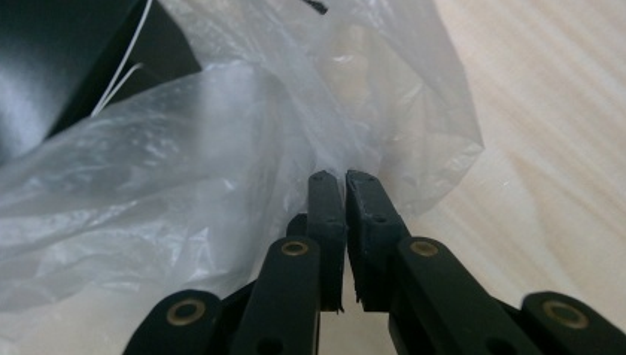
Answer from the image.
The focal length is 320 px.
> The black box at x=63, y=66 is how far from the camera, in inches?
That's 3.6 in.
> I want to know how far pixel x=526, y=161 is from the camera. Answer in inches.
It's 4.9 in away.
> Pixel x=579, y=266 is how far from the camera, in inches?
Pixel x=579, y=266 sits about 4.9 in away.
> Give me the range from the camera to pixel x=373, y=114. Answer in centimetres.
10.6 cm, roughly.
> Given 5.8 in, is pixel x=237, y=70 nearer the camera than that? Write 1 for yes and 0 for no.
1
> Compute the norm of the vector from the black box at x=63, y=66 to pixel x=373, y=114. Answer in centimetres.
~9.2 cm
